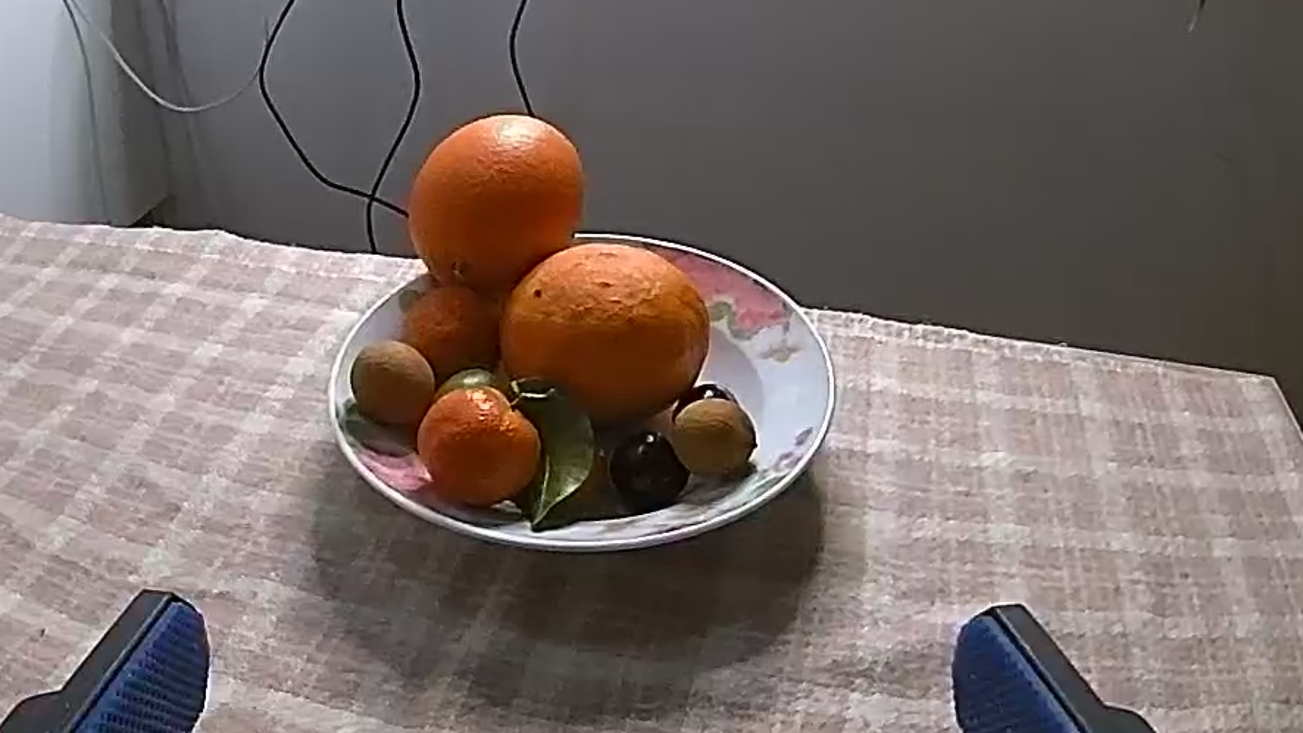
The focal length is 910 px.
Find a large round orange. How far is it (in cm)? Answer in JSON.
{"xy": [497, 192], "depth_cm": 32.6}
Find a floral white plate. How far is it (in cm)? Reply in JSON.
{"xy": [768, 352], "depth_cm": 33.8}
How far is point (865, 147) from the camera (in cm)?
64.0
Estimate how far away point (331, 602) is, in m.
0.276
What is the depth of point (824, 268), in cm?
70.6
